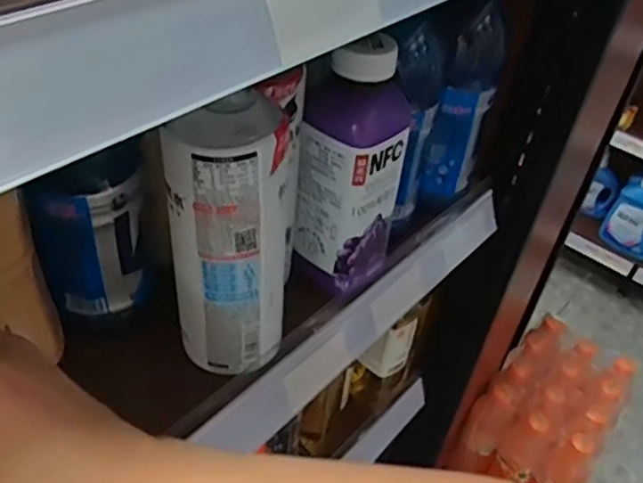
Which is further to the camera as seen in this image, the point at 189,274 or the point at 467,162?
the point at 467,162

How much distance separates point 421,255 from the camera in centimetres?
54.0

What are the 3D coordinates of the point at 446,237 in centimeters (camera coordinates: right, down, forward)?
(10.9, -0.3, 56.5)

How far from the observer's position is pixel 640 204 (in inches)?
79.02

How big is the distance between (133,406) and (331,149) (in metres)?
0.232

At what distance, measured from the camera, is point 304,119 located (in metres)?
0.412

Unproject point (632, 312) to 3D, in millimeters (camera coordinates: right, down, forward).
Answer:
(1027, 234, 2141)

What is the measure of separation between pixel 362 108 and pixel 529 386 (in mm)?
693

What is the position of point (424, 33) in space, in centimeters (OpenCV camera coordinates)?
(7.0, -14.1, 44.0)

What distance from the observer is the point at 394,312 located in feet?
1.721

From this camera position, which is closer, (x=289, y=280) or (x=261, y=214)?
(x=261, y=214)

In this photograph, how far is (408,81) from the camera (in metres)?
0.451

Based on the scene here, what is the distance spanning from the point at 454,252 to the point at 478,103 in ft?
0.451

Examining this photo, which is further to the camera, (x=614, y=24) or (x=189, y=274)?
(x=614, y=24)

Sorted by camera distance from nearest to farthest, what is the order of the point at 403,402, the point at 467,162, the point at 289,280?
the point at 289,280, the point at 467,162, the point at 403,402

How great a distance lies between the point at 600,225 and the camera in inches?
85.23

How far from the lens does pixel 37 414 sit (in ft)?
0.770

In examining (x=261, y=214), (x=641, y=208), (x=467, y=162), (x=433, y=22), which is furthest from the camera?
(x=641, y=208)

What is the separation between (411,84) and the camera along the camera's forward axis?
45.3 cm

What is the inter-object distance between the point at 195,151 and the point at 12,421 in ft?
0.474

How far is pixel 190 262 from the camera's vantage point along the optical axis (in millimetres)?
364

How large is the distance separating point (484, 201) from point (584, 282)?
1.780 meters

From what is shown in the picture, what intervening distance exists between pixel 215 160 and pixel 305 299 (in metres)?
0.203
